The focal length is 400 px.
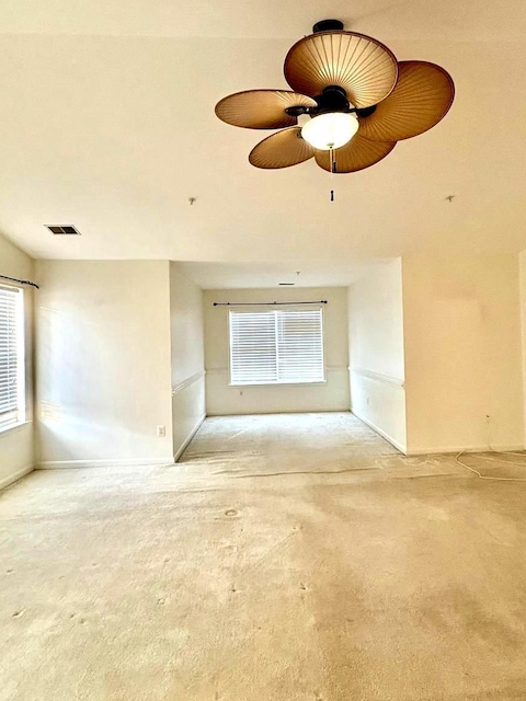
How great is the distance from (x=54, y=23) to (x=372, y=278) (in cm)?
475

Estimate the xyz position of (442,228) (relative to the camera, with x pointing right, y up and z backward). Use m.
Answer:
(1.80, 1.24, -3.91)

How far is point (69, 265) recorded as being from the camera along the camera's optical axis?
4517 millimetres

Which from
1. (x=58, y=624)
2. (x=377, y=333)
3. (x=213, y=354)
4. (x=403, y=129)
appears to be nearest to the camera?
(x=403, y=129)

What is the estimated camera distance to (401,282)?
177 inches

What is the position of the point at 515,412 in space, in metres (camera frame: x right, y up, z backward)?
(2.95, -0.71, -4.62)

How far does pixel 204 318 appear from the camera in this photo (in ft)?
24.3

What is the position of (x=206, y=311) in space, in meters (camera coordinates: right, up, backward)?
(-1.04, 0.74, -7.42)

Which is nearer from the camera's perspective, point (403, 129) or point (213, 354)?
point (403, 129)

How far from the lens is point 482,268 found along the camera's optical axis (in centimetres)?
456

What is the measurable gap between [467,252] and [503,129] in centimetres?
206

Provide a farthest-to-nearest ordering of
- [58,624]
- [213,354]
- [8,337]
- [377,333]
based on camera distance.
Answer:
[213,354] → [377,333] → [8,337] → [58,624]

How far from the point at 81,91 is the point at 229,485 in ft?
10.7

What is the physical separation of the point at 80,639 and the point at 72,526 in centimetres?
136

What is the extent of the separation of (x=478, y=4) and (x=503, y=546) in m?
2.93

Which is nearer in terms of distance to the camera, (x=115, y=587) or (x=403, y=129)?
(x=403, y=129)

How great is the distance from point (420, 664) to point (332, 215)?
3.22 meters

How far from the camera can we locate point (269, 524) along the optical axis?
3006 millimetres

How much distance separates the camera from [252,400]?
7500mm

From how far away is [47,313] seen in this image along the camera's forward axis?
453cm

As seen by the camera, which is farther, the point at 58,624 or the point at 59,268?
the point at 59,268

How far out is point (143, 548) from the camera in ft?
9.07

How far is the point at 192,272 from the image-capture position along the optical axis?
544cm
